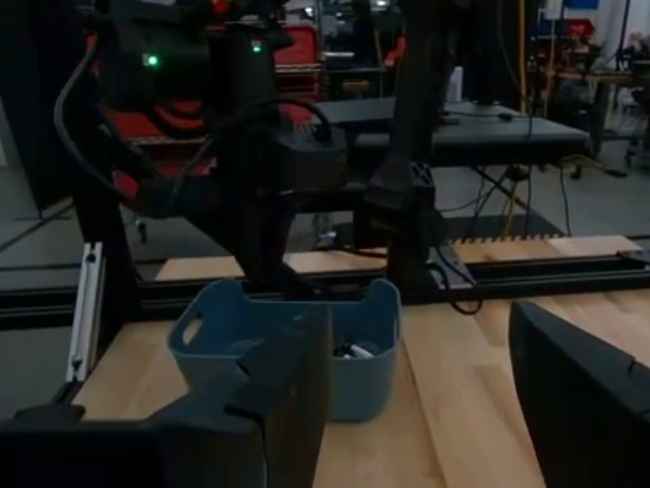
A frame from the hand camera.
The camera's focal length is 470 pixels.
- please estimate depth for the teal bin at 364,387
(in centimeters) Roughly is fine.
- ~39 cm
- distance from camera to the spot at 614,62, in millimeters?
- ~4141 mm
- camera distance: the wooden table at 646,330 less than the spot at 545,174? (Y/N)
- Y
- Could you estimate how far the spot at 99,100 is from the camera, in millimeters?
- ~502 mm
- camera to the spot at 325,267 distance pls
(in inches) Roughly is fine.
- ~27 in
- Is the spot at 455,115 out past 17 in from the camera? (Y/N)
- Y
